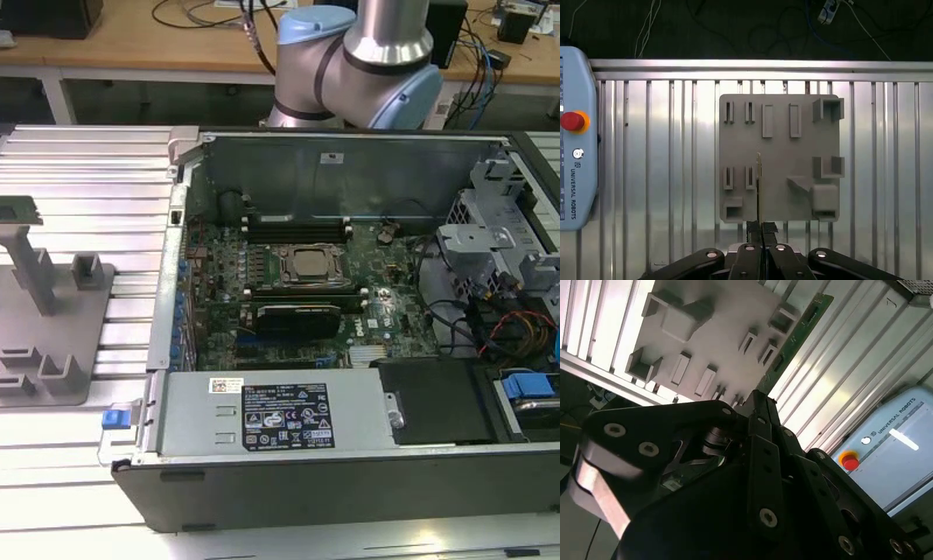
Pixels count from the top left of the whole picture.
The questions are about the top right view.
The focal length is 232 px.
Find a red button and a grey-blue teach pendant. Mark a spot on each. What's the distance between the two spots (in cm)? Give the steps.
Red button: at (572, 121), depth ≈ 34.4 cm
Grey-blue teach pendant: at (574, 169), depth ≈ 36.1 cm
Gap in the image plane ≈ 7.5 cm
Depth gap = 36.1 − 34.4 = 1.7 cm
Total distance = √(gap in the image plane² + depth gap²) = √(7.5² + 1.7²) = 7.7 cm
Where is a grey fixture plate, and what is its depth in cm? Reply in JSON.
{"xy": [781, 158], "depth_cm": 39.7}
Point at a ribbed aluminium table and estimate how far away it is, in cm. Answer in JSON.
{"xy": [665, 175], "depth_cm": 39.9}
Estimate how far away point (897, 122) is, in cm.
40.9
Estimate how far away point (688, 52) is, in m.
1.233
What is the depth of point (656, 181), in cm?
39.9
